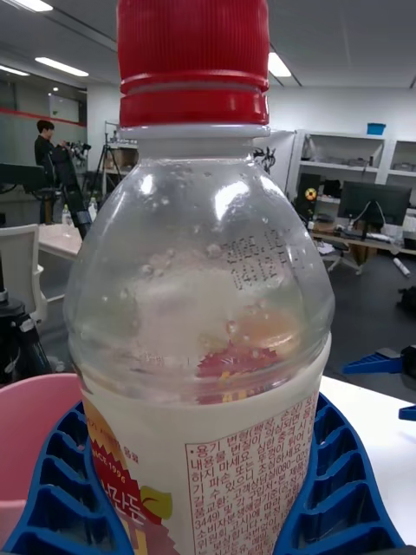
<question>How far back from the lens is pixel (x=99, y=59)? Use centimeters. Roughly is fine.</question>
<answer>588 cm</answer>
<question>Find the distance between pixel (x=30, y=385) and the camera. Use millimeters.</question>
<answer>386 mm</answer>
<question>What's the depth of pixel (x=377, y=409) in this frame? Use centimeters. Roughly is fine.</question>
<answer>74 cm</answer>
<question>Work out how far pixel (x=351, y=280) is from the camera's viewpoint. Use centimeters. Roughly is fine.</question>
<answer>445 cm</answer>
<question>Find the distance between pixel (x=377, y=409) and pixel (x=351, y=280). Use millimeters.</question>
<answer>4016 mm</answer>
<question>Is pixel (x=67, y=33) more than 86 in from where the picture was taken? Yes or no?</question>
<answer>yes</answer>
